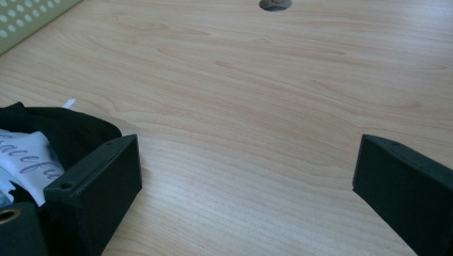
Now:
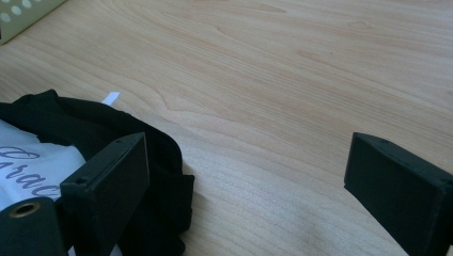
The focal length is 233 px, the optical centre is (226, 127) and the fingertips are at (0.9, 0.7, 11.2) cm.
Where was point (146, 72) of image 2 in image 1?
[100, 86]
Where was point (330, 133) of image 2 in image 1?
[234, 115]
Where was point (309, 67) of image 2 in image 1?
[223, 72]
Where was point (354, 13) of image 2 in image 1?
[258, 32]
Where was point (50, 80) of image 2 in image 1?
[17, 99]
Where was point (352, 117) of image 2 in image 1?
[249, 103]
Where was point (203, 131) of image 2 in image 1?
[143, 124]
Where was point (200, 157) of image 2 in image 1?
[140, 141]
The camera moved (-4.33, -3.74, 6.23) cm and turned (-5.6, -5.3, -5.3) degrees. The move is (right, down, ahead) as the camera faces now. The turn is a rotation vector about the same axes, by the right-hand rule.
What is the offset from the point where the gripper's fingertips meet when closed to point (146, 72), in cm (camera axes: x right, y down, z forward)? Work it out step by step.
In image 1: (100, 86)
Lens distortion: small
With the camera's turn undone = (100, 86) rotated by (5.6, 5.3, 5.3) degrees = (129, 54)
Parallax in y = 54 - 72 = -18 px
Pixels from centre = 54 - 127 = -73 px
Depth = (focal length × move down - pixels from centre × move ahead) / parallax = (233 × (-3.74) - (-73) × 6.23) / (-18) = (-871.42 - (-454.79)) / (-18) = -416.63 / (-18) = 23.1 cm
Right of the camera ≈ -7.9 cm
Down from the camera ≈ -5.6 cm
Offset = (right, down, depth) - fingertips = (-7.9, -5.6, 23.1) - (0.9, 0.7, 11.2) = (-8.8, -6.3, 11.9) cm
Between the fingers? no
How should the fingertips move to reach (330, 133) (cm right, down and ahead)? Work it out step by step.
In image 1: (234, 115)
Lens distortion: small
With the camera's turn undone = (234, 115) rotated by (5.6, 5.3, 5.3) degrees = (258, 94)
Parallax in x = 258 - 330 = -72 px
Pixels from centre = 258 - 226 = 32 px
Depth = (focal length × move right - pixels from centre × move ahead) / parallax = (233 × (-4.33) - 32 × 6.23) / (-72) = (-1008.89 - 199.36) / (-72) = -1208.25 / (-72) = 16.8 cm
Right of the camera = (x - centre x) × depth / focal length = (330 - 226) × 16.8 / 233 = 7.5 cm
Down from the camera = (y - centre y) × depth / focal length = (133 - 127) × 16.8 / 233 = 0.4 cm
Offset = (right, down, depth) - fingertips = (7.5, 0.4, 16.8) - (0.9, 0.7, 11.2) = (6.6, -0.3, 5.6) cm
Between the fingers? no
